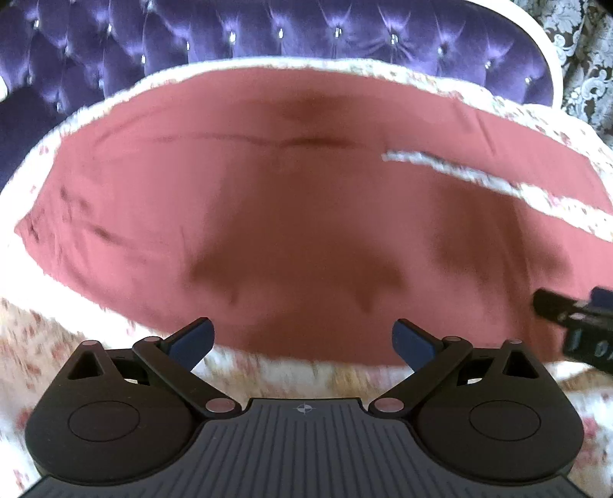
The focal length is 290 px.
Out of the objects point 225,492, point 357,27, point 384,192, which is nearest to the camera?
point 225,492

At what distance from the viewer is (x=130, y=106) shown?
1.034ft

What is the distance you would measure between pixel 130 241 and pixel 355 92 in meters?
0.297

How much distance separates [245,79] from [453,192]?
11.47 inches

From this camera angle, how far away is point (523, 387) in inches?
2.17

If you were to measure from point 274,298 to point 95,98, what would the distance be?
1.985 feet

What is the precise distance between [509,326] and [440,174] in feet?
0.512

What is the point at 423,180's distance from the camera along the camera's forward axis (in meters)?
0.242

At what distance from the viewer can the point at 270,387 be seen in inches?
7.46

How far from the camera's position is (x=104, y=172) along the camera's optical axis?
0.819 ft

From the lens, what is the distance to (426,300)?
198 millimetres

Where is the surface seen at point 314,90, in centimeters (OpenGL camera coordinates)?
(1.2, 20.2, -30.6)

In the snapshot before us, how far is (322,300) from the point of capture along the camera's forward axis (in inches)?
7.89

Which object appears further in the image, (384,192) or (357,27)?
(357,27)

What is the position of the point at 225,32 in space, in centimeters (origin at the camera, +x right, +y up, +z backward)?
(-14.8, 41.4, -39.3)

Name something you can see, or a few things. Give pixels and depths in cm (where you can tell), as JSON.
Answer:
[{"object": "floral bedspread", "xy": [48, 348]}, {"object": "purple headboard", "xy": [267, 34], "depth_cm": 39.5}]

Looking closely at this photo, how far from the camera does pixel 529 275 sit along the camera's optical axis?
0.648ft

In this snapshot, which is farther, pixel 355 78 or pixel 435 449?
pixel 355 78
